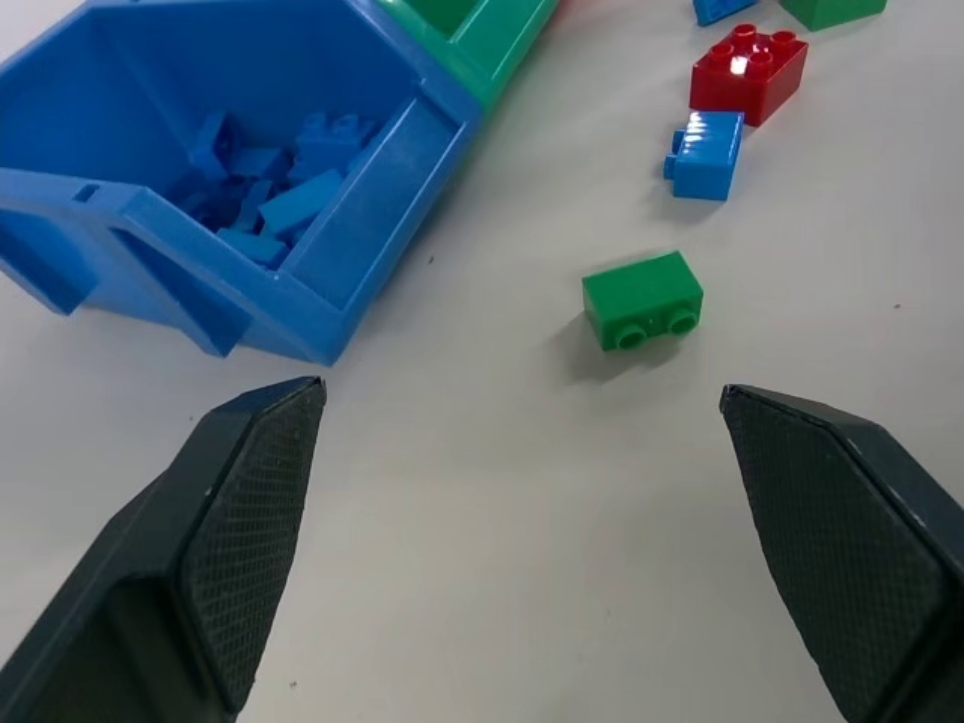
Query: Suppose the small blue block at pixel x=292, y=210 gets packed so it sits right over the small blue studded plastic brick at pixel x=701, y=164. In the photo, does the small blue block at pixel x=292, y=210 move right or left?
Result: right
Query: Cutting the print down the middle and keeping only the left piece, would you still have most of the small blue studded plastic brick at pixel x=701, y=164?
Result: no
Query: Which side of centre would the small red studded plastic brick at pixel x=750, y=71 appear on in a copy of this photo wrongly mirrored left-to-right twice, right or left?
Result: right
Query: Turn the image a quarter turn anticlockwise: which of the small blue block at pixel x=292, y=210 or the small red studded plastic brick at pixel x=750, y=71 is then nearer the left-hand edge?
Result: the small red studded plastic brick
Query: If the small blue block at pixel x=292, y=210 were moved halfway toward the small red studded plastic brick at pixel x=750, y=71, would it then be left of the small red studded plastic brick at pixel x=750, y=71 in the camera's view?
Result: yes
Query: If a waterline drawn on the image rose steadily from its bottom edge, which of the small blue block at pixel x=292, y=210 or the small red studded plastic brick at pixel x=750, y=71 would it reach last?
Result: the small red studded plastic brick
